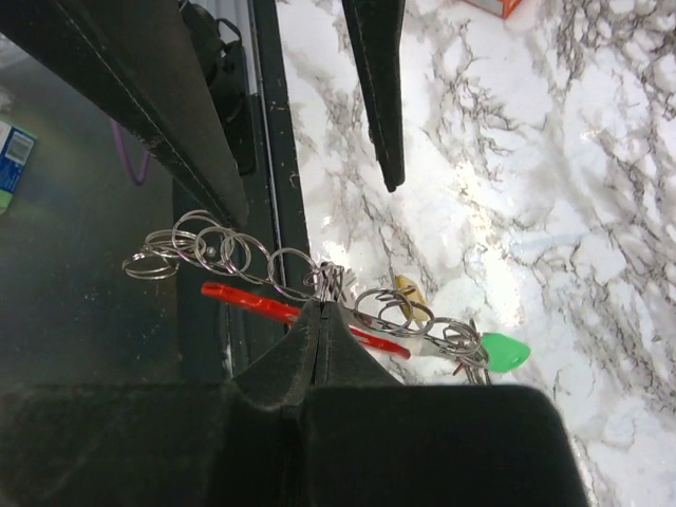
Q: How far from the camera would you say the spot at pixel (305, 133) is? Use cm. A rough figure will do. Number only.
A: 48
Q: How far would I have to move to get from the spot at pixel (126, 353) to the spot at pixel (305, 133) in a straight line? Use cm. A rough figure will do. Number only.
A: 32
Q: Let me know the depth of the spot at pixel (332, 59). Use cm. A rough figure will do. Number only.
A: 50
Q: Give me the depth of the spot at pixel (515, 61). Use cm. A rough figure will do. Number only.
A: 43
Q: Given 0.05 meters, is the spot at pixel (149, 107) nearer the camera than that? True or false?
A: false
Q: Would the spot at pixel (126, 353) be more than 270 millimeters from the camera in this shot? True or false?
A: true
